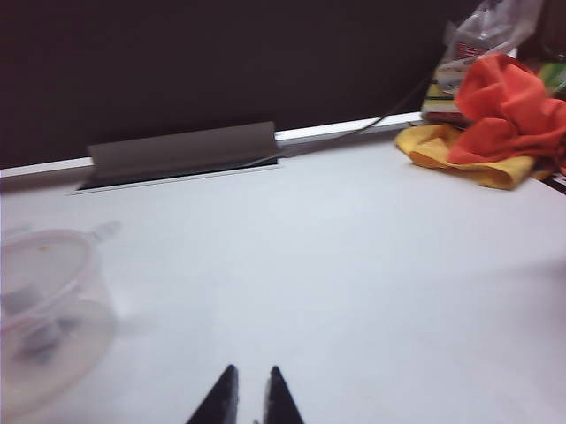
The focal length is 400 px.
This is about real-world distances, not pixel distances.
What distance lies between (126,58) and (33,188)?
31.1cm

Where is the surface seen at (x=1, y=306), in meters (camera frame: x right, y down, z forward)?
(-0.253, 0.085, 0.355)

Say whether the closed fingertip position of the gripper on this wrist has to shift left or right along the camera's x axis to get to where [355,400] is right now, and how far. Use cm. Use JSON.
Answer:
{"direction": "right", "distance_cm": 5.7}

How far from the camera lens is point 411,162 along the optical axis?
2.138 feet

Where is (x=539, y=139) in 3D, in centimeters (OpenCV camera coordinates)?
(34.9, -9.9, 56.0)

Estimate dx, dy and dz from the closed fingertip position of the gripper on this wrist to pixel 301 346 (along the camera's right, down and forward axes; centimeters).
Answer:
(2.0, 7.7, 24.2)

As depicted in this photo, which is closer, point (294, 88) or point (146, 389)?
point (146, 389)

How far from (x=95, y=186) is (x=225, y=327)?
1.651ft

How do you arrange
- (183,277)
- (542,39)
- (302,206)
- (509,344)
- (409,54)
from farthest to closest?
(409,54), (542,39), (302,206), (183,277), (509,344)

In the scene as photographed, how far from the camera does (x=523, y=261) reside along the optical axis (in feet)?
1.300

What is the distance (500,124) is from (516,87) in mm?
61

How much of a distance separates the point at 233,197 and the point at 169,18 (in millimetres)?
341

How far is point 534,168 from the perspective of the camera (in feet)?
1.869

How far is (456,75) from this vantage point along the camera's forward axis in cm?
66.2

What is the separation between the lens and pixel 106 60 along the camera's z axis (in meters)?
0.728

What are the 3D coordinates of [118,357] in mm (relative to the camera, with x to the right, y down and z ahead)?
(-149, 129, 355)

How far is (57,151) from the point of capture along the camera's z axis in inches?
32.24

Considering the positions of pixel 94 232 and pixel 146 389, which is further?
pixel 94 232

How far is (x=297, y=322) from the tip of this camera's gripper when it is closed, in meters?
0.275

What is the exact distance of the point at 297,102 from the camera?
30.93 inches

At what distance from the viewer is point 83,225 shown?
604 millimetres

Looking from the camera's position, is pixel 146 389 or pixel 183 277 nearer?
pixel 146 389

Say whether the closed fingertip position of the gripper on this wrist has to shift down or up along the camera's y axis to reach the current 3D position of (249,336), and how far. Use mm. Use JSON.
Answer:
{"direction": "down", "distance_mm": 74}

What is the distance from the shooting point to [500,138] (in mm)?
587

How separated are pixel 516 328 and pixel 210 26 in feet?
2.129

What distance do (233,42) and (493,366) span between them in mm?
644

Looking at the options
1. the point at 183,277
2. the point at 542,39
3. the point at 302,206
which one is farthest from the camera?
the point at 542,39
